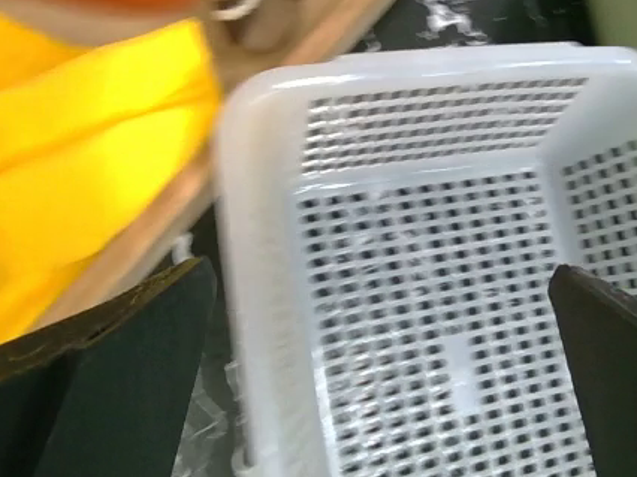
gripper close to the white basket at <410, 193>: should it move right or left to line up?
right
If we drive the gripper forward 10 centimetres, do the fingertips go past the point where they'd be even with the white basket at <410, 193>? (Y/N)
N
